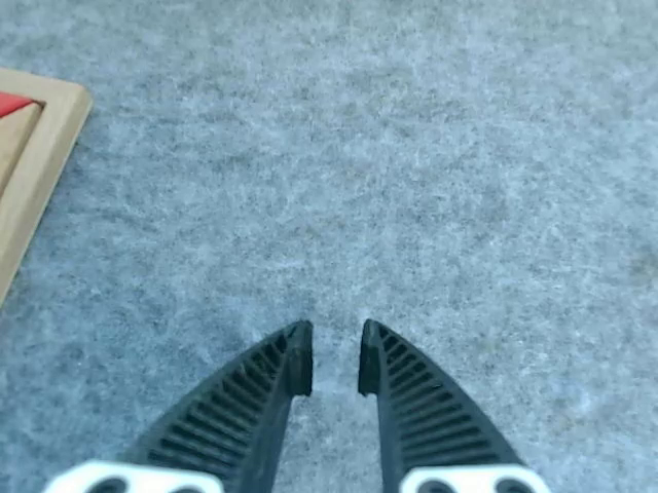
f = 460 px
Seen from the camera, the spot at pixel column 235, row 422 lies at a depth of 8.6 cm.
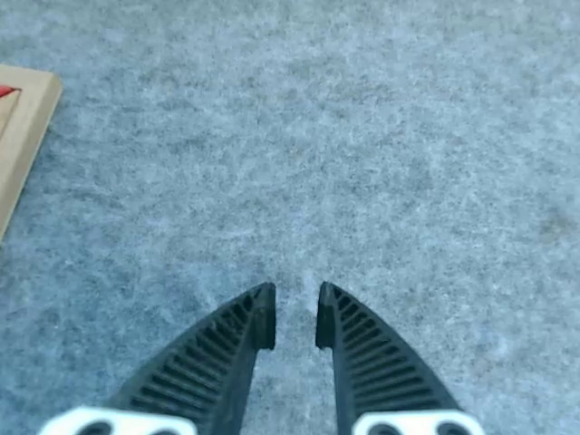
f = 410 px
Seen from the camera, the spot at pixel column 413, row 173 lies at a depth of 17.3 cm.
